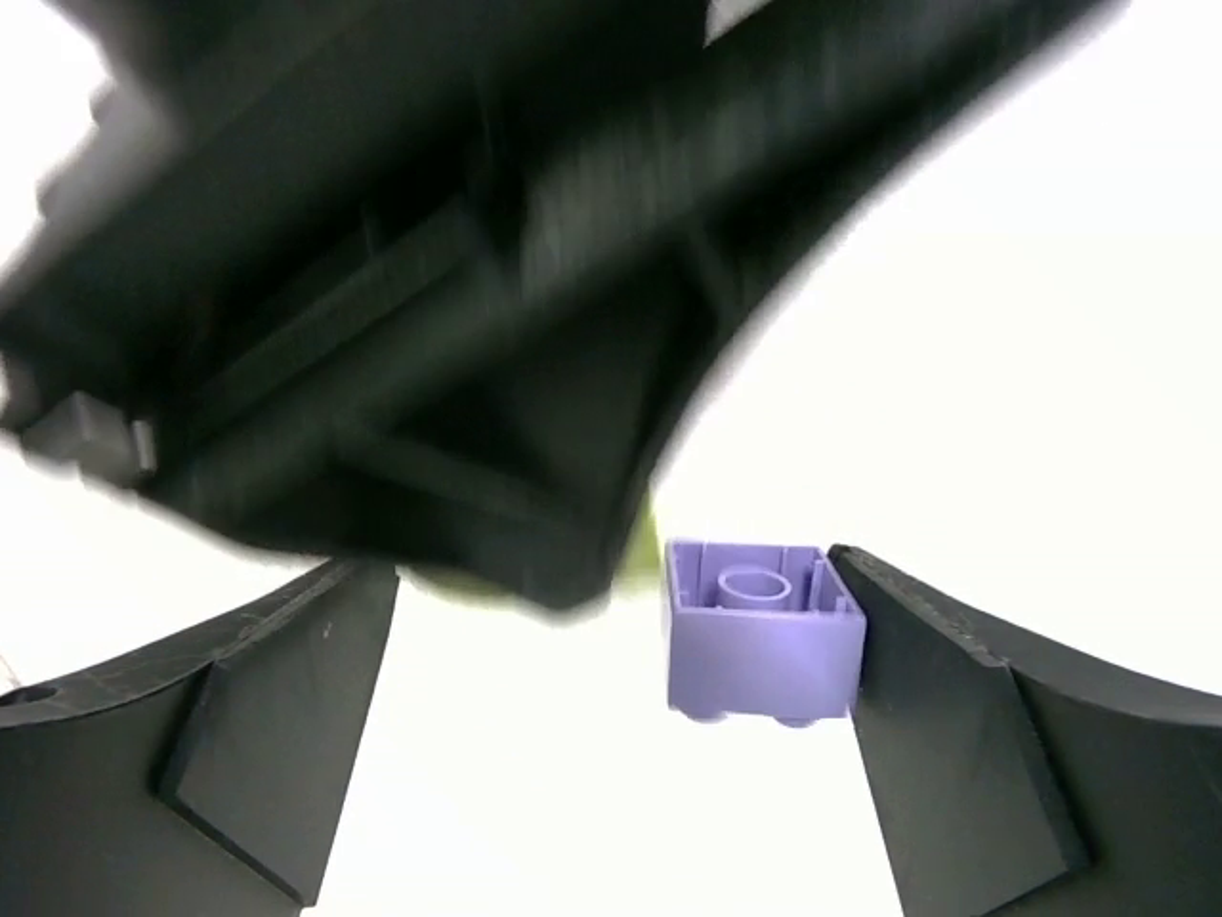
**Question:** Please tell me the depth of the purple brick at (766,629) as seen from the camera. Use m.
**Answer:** 0.123

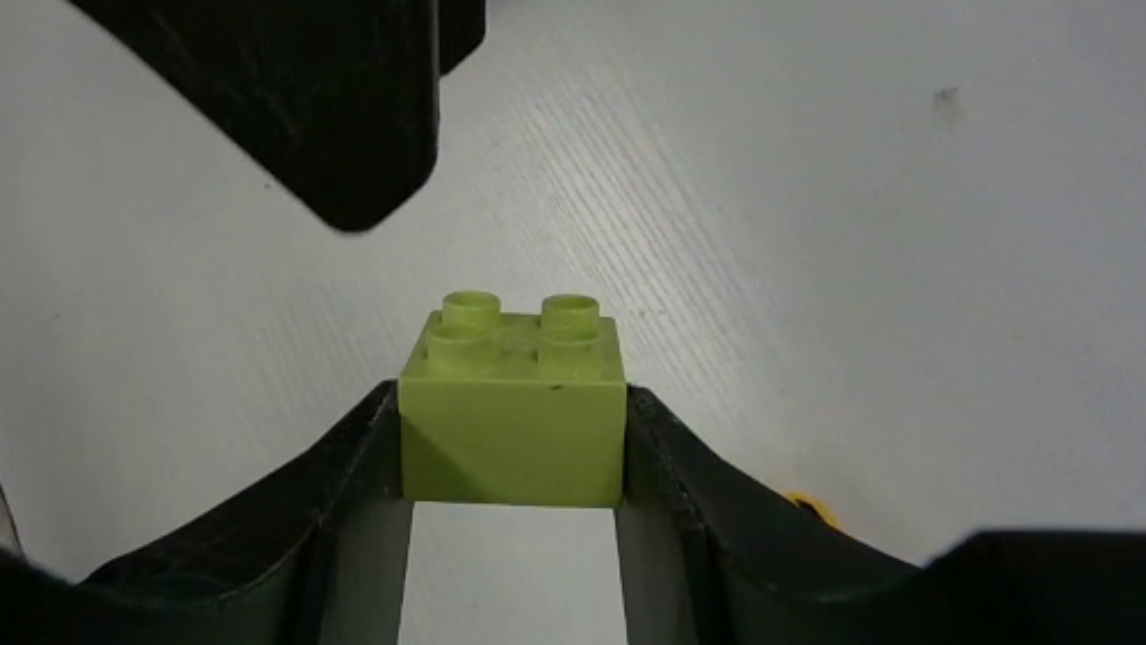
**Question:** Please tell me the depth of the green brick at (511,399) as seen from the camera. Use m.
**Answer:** 0.125

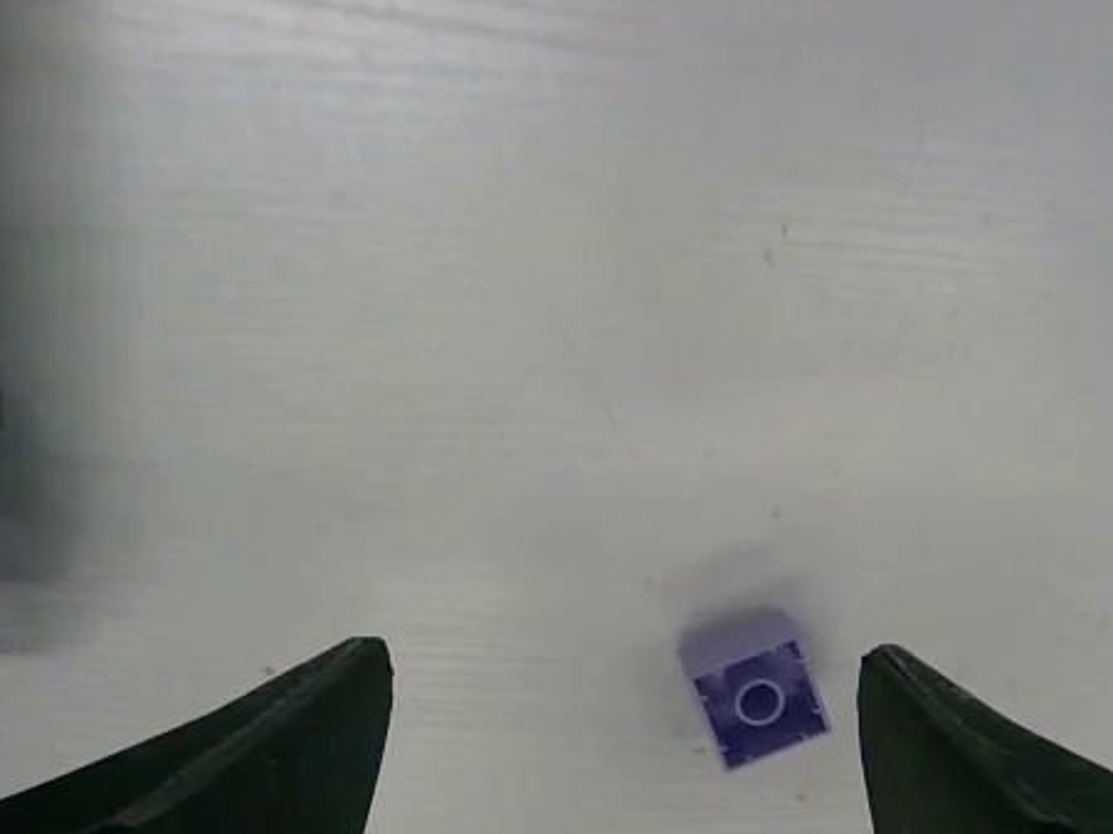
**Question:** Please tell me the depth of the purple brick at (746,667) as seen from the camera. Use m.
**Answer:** 0.260

